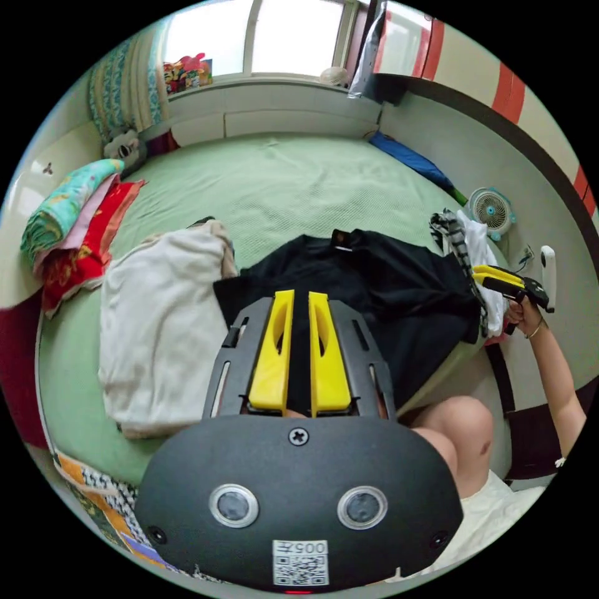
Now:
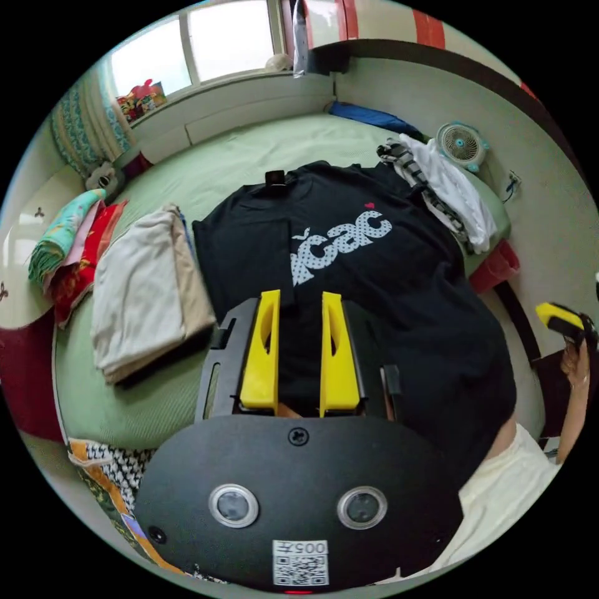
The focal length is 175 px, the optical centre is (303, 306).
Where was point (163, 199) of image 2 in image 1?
[193, 197]
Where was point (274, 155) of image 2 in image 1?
[325, 184]
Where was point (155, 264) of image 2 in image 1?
[197, 311]
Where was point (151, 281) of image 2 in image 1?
[195, 336]
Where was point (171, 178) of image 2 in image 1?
[201, 172]
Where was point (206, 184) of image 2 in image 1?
[250, 198]
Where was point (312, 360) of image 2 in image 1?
hidden
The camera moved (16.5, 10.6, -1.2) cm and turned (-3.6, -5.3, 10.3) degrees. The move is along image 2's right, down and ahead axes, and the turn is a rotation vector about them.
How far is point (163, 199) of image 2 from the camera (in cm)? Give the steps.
Same point in image 1: (193, 197)
Lens distortion: too large to triangulate
Estimated depth ≈ 50.3 cm
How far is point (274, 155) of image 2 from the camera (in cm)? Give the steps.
Same point in image 1: (325, 184)
Lens distortion: too large to triangulate
Estimated depth ≈ 54.4 cm
